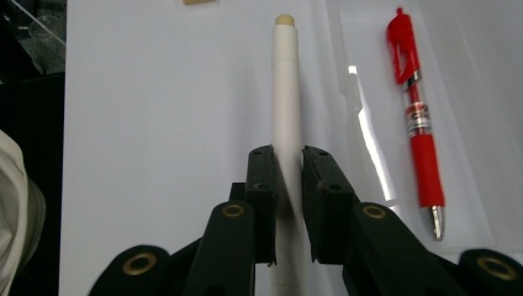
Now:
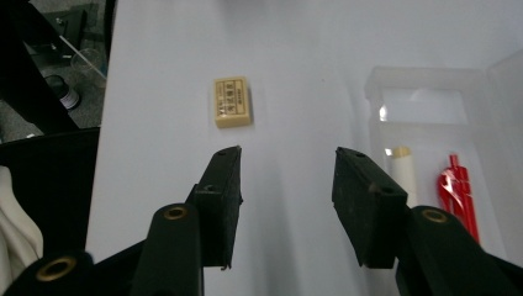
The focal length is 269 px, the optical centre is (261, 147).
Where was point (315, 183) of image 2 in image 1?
hidden
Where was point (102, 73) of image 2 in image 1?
[64, 41]
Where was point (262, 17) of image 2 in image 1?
out of view
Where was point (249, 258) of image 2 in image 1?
[221, 104]
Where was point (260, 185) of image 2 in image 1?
[228, 48]
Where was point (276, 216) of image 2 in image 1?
[244, 70]
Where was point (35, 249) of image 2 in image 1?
[15, 163]
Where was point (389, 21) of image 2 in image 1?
out of view
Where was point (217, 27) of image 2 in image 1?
out of view
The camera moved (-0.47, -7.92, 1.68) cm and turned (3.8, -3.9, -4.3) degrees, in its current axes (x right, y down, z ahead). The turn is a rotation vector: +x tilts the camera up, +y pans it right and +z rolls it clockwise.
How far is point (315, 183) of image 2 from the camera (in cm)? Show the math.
In image 1: hidden, so can't triangulate
Estimated depth ≈ 16.7 cm
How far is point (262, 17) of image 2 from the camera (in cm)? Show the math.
In image 1: out of view, so can't triangulate
Estimated depth ≈ 22.5 cm
